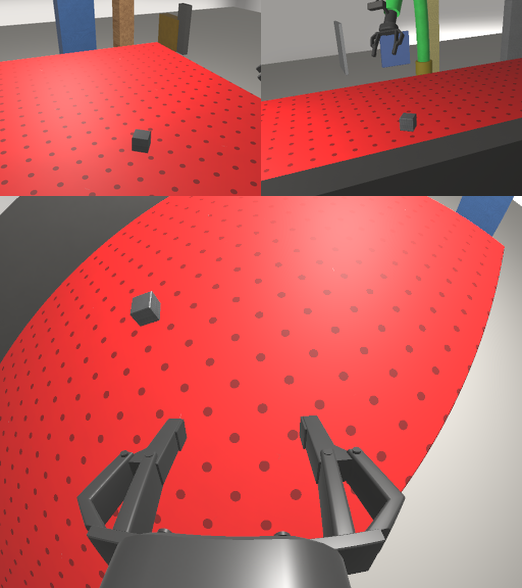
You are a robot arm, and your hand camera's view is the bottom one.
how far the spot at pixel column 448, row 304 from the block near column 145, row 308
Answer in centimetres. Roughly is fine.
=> ~51 centimetres
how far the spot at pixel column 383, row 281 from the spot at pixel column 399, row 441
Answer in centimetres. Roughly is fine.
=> ~27 centimetres
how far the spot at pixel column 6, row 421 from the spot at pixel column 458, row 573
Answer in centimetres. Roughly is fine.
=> ~159 centimetres
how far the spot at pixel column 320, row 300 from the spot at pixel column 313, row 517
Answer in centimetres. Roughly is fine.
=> ~31 centimetres
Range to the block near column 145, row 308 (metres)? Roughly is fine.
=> ~0.36 metres
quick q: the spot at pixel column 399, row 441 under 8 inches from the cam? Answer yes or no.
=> no
